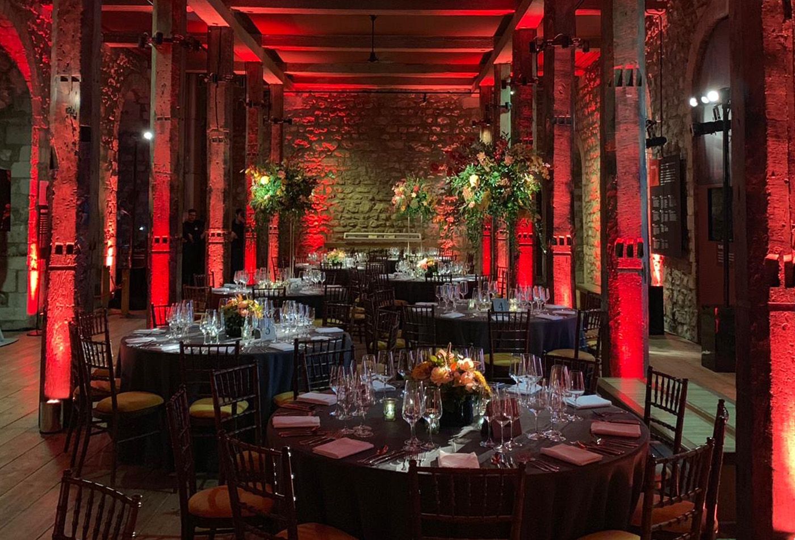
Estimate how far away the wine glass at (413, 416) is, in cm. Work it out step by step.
Edge pixels: (411, 380), (411, 452)
Real size ≈ 29.0 cm
Size in pixels = 452 - 380 = 72 px
Focal length ≈ 630 px
Distance = focal length * real size / size in pixels = 630 * 29.0 / 72 = 253.8 cm
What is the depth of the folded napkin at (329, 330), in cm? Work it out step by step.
Edge pixels: (314, 330), (343, 330)
Real size ≈ 24.5 cm
Size in pixels = 343 - 314 = 29 px
Distance = focal length * real size / size in pixels = 630 * 24.5 / 29 = 532.2 cm
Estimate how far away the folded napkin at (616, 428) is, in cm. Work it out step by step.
Edge pixels: (590, 427), (641, 432)
Real size ≈ 22.2 cm
Size in pixels = sqrt((641 - 590)^2 + (432 - 427)^2) = 51 px
Distance = focal length * real size / size in pixels = 630 * 22.2 / 51 = 274.2 cm
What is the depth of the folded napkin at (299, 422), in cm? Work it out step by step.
Edge pixels: (271, 422), (320, 421)
Real size ≈ 22.3 cm
Size in pixels = sqrt((320 - 271)^2 + (422 - 421)^2) = 49 px
Distance = focal length * real size / size in pixels = 630 * 22.3 / 49 = 286.7 cm
